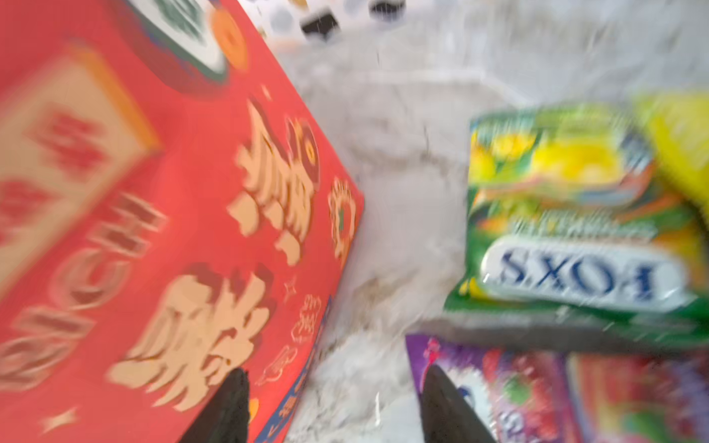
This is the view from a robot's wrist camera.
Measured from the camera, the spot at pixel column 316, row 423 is 253 millimeters away.
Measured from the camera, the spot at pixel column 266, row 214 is 163 millimeters away.
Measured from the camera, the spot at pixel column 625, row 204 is 216 millimeters away.
